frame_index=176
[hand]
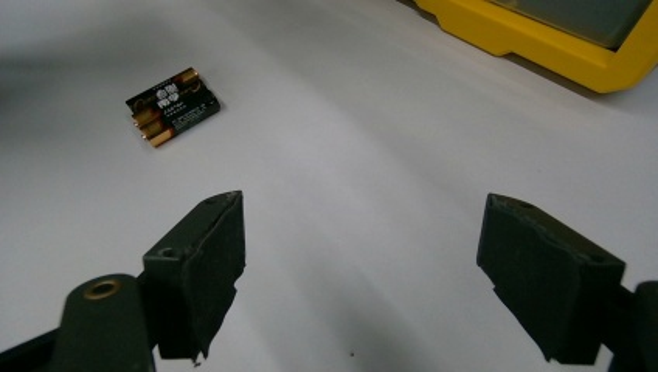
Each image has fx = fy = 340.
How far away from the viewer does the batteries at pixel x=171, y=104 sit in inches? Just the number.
8.5
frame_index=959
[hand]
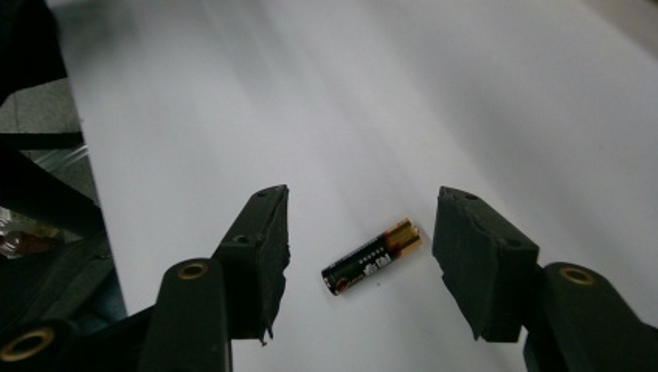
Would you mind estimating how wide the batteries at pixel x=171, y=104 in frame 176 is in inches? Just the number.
2.0
